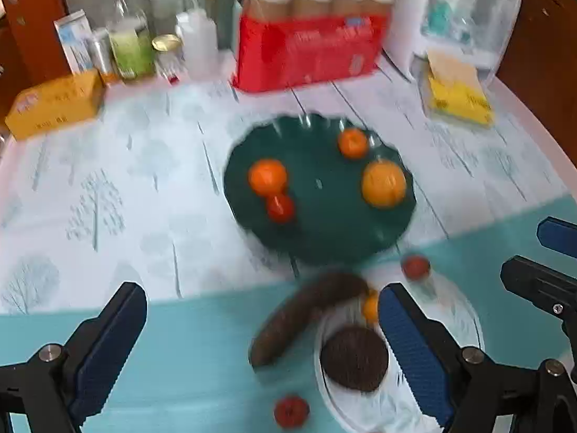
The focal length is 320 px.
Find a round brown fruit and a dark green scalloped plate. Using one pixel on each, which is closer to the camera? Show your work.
Round brown fruit: at (355, 358), depth ≈ 23.5 cm
Dark green scalloped plate: at (313, 232), depth ≈ 36.8 cm
Compare the depths: 23.5 < 36.8
Closer to the camera: round brown fruit
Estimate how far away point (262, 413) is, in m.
0.254
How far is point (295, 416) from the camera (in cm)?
23.1
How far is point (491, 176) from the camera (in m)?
0.433
